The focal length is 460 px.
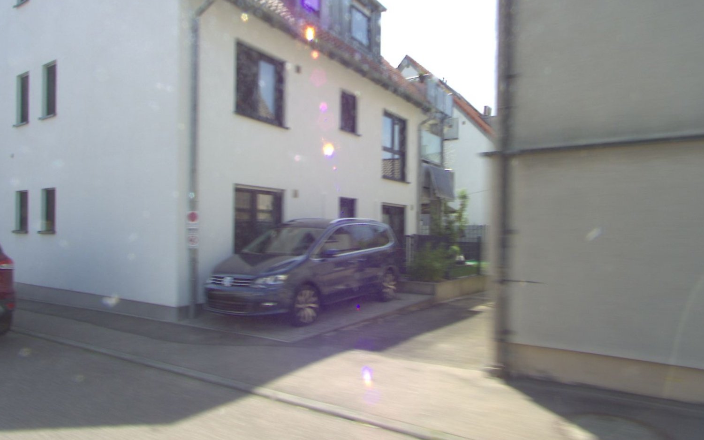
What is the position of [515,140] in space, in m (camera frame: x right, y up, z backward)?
(1.68, 0.79, -4.79)

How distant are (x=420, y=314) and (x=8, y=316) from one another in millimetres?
7086

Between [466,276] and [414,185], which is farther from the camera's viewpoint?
[414,185]

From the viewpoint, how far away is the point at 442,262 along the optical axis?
447 inches

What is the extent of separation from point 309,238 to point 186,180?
2673 mm

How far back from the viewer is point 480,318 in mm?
8980

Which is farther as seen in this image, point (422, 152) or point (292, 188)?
point (422, 152)

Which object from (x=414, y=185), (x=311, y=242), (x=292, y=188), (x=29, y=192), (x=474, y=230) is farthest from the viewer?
(x=474, y=230)

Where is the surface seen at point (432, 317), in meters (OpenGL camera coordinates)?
(1.57, -1.82, -8.93)

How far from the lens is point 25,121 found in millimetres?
11464

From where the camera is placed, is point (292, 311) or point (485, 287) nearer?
point (292, 311)

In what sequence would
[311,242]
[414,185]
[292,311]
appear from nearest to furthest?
[292,311], [311,242], [414,185]

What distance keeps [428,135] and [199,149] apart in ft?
33.8

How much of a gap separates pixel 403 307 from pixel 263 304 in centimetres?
345

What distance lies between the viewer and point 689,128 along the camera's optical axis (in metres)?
4.00

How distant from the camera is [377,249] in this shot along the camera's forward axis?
9377 millimetres

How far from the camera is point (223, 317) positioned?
8.04 m

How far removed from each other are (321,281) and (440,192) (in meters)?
9.87

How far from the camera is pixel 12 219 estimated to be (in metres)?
11.5

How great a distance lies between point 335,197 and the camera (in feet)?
39.0

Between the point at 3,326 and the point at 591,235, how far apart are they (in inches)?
325

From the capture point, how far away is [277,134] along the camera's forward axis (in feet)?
32.8

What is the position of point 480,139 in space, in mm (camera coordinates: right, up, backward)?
(7207, 4346, -25986)
